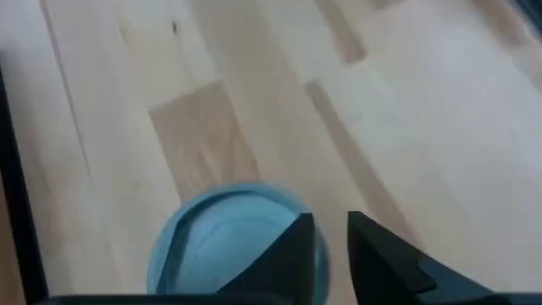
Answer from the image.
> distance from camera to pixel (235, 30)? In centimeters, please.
Around 21.7 cm.
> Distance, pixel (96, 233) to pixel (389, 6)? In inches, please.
I get 8.4 in.
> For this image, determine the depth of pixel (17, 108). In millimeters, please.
It's roughly 218 mm from the lens.
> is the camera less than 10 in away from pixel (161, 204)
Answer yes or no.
Yes
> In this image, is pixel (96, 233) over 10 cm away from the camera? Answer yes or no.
Yes
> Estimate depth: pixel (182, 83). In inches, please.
I'd say 8.2 in.
